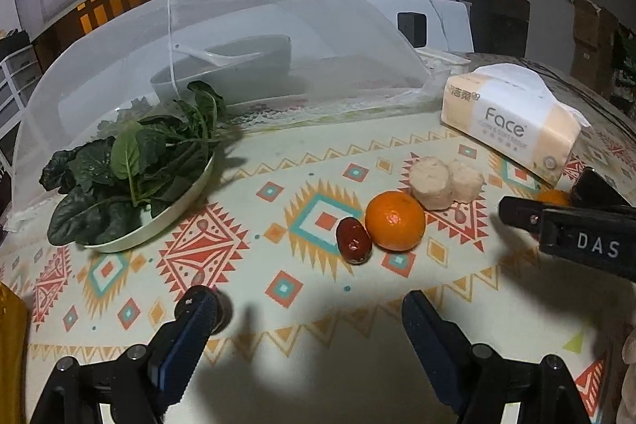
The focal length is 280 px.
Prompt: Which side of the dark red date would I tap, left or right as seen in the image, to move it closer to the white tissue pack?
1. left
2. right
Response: 1. left

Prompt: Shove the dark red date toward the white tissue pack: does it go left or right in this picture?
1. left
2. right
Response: 2. right

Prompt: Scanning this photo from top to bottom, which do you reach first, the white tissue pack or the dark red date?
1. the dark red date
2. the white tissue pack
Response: 2. the white tissue pack

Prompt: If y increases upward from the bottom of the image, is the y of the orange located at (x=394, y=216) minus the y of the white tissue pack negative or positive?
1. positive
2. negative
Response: 2. negative

